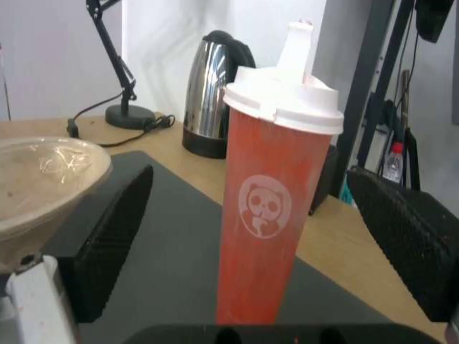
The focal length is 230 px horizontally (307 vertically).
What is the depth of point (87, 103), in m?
1.008
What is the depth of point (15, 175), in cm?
29.3
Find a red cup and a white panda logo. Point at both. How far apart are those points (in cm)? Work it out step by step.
Red cup: pixel (275, 161), depth ≈ 15.1 cm
White panda logo: pixel (265, 199), depth ≈ 16.1 cm
Gap across the image ≈ 2.0 cm
Depth gap = 16.1 − 15.1 = 1.0 cm
Total distance = √(gap across the image² + depth gap²) = √(2.0² + 1.0²) = 2.2 cm
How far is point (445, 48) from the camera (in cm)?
195.9
